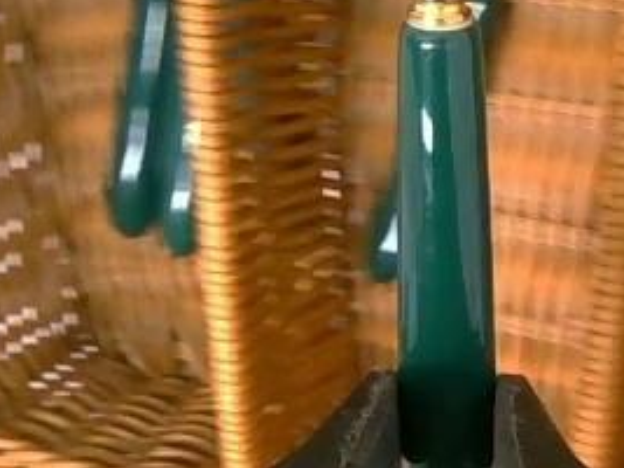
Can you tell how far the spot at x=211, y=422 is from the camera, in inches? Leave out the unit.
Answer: 11
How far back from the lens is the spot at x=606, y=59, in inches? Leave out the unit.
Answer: 8
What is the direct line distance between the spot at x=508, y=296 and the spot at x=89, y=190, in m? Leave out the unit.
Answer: 0.13
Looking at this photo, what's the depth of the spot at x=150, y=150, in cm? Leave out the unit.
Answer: 26
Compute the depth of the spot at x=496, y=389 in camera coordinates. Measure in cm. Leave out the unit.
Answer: 13
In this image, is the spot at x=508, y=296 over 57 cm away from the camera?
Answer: Nope
